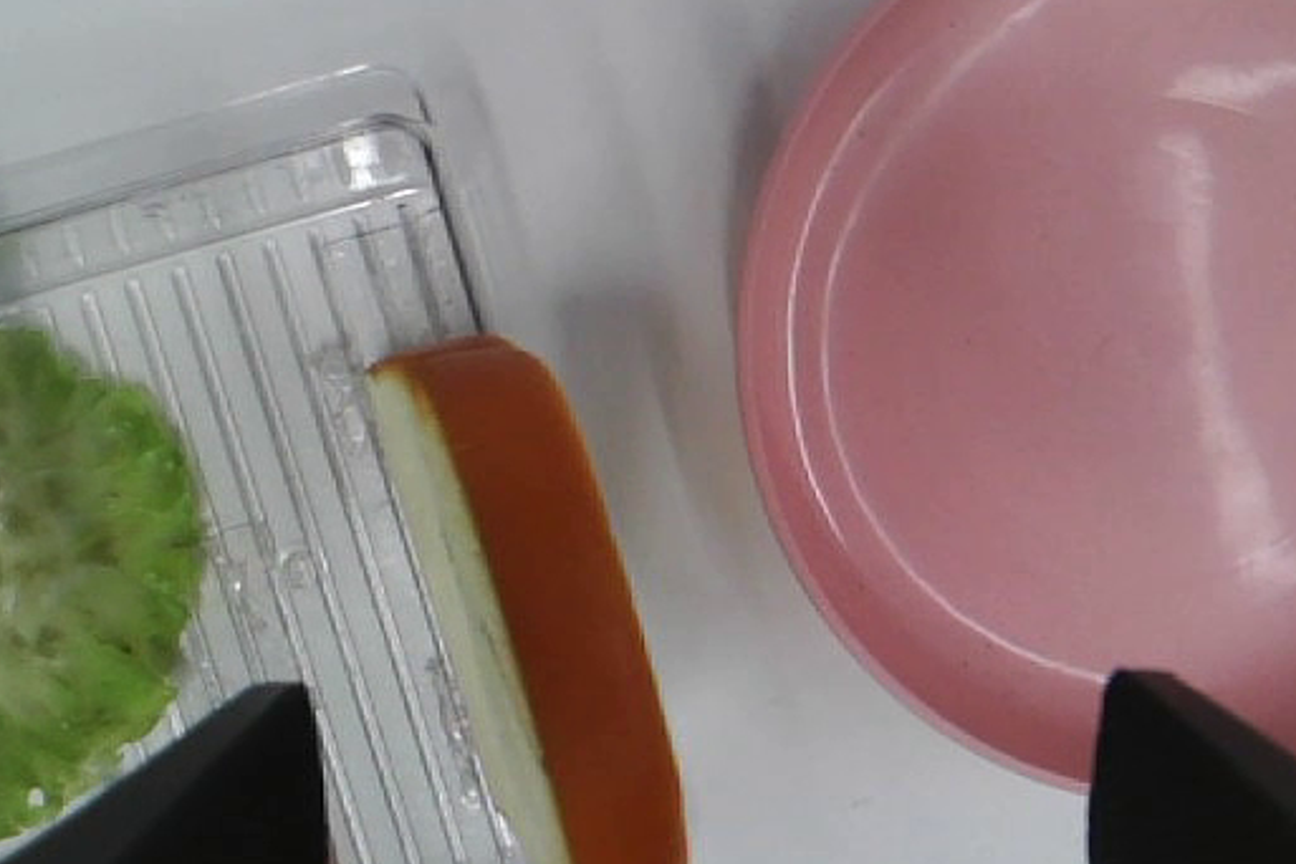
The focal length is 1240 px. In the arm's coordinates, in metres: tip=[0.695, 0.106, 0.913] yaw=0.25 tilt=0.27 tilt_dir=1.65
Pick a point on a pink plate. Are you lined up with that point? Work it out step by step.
Pink plate: pixel (1130, 284)
Going straight down, the gripper lands at: (651, 491)
Error right in the image ≈ 0.116 m
Error up in the image ≈ 0.053 m
Image right, in the arm's axes = (cos(yaw), sin(yaw)) = (cos(0.25), sin(0.25)) = (0.969, 0.247)
Image up, in the arm's axes = (-sin(yaw), cos(yaw)) = (-0.247, 0.969)
Move = error right × image right + error up × image up = 0.116 × (0.969, 0.247) + 0.053 × (-0.247, 0.969) = (0.099, 0.080) m
Target = tip + move = (0.695, 0.106) + (0.099, 0.080) = (0.794, 0.186) m
Distance to move = √(0.099² + 0.080²) = 0.127 m
Lined up (within 0.02 m)? 0.127 ≥ 0.02, so no
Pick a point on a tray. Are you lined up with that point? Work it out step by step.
Tray: pixel (233, 258)
Going straight down, the gripper lands at: (651, 491)
Error right in the image ≈ -0.100 m
Error up in the image ≈ 0.054 m
Image right, in the arm's axes = (cos(yaw), sin(yaw)) = (cos(0.25), sin(0.25)) = (0.969, 0.247)
Image up, in the arm's axes = (-sin(yaw), cos(yaw)) = (-0.247, 0.969)
Move = error right × image right + error up × image up = -0.100 × (0.969, 0.247) + 0.054 × (-0.247, 0.969) = (-0.110, 0.028) m
Target = tip + move = (0.695, 0.106) + (-0.110, 0.028) = (0.585, 0.134) m
Distance to move = √((-0.110)² + 0.028²) = 0.114 m
Lined up (within 0.02 m)? 0.114 ≥ 0.02, so no
